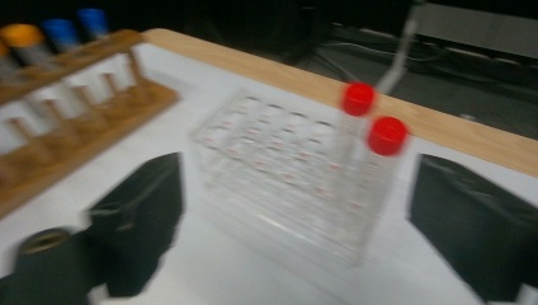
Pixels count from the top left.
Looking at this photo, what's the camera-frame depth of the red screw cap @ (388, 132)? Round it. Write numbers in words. Fourteen centimetres
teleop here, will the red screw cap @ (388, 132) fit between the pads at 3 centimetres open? Yep
